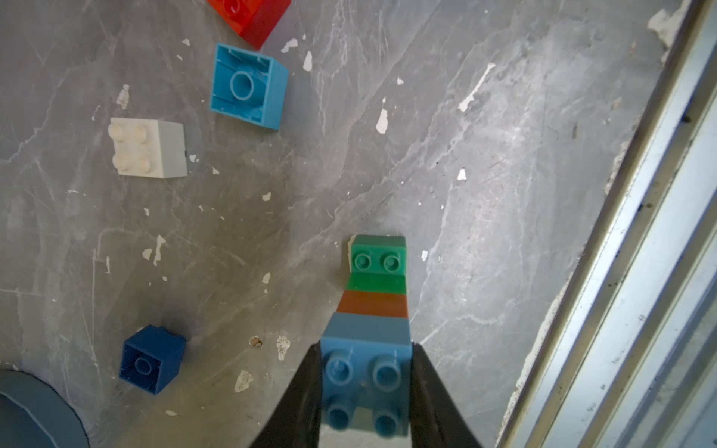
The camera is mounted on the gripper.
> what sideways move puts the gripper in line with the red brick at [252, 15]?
5.4 centimetres left.
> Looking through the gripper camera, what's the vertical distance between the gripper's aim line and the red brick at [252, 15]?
11.6 centimetres up.
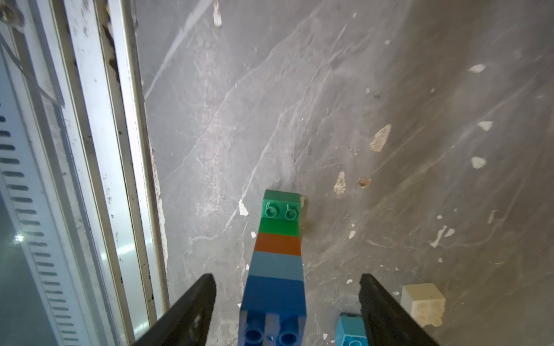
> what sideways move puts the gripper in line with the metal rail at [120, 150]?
13.8 centimetres left.
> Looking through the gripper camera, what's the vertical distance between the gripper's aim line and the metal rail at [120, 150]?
3.2 centimetres up.
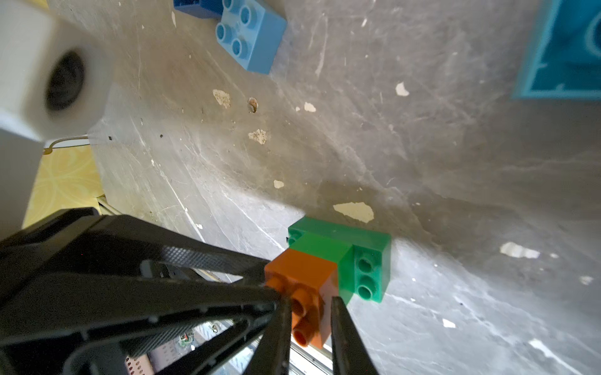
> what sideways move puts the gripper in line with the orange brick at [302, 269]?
0.3 centimetres left.
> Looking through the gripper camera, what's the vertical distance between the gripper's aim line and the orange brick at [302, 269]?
1.2 centimetres up.
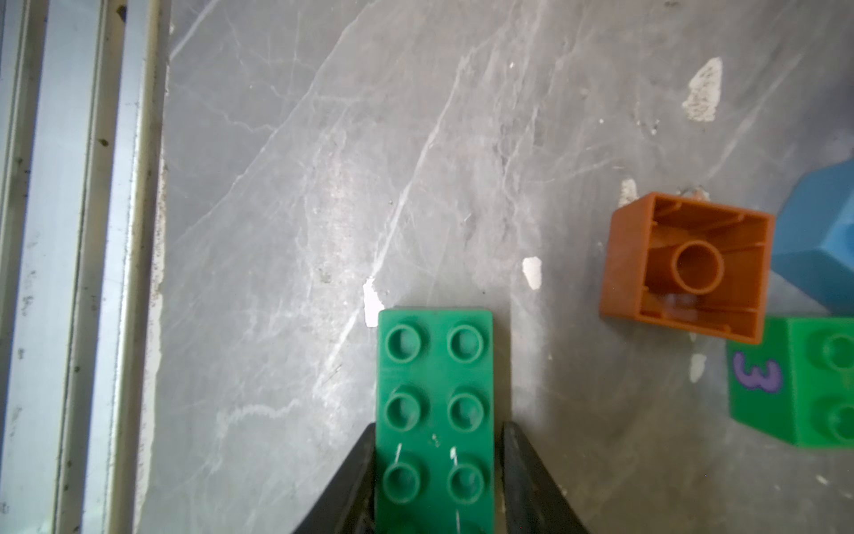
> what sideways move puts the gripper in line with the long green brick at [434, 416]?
0.1 centimetres left.
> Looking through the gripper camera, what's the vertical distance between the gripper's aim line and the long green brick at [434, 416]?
2.0 centimetres up.
